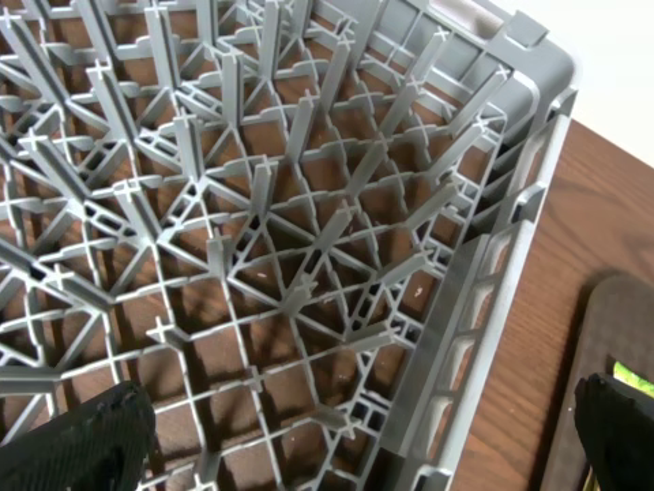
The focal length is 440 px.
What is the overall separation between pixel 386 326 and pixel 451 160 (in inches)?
5.65

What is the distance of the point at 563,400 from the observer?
13.69 inches

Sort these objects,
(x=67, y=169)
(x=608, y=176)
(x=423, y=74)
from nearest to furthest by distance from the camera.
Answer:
(x=67, y=169) → (x=423, y=74) → (x=608, y=176)

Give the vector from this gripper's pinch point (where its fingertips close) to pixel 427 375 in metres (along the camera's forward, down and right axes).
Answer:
(0.191, 0.052, 0.060)

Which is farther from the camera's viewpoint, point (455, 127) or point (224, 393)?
point (455, 127)

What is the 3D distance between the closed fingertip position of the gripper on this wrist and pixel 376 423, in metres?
0.227

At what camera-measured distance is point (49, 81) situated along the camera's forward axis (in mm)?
296

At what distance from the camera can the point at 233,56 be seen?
27.5cm

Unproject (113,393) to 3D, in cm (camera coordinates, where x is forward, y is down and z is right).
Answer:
(8.8, 2.9, -4.1)

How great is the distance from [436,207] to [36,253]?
10.46 inches

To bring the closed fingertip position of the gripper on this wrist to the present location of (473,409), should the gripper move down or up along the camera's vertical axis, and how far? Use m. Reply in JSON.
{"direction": "down", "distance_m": 0.054}

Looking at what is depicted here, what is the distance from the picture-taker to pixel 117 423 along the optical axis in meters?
0.088

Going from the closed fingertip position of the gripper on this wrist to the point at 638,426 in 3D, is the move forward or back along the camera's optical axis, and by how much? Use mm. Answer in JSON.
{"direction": "back", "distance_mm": 26}

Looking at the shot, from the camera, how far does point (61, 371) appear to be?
0.275m

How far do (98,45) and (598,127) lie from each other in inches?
18.04

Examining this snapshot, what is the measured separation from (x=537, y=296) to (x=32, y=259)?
0.377 meters

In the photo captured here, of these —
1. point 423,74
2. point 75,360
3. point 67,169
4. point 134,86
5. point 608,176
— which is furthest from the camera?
point 608,176

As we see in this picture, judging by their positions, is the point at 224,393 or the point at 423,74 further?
the point at 423,74

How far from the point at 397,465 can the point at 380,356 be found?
2.98 inches

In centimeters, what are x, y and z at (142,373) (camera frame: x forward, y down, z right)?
(29.3, 8.2, -11.9)

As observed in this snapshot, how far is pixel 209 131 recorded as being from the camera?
34.4 cm

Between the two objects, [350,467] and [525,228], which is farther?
[350,467]

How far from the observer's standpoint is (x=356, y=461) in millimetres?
299

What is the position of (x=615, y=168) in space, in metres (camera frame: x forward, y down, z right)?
(0.434, -0.080, 0.298)

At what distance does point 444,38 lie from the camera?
0.348 m

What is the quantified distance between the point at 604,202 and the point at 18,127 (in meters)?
0.496

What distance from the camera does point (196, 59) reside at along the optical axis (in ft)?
1.166
